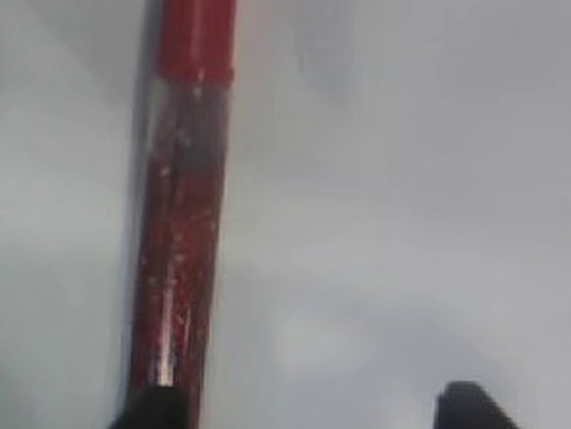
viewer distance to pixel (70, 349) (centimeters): 18.7
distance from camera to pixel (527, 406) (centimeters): 18.3
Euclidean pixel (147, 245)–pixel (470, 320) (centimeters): 6.3
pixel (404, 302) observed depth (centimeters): 18.1
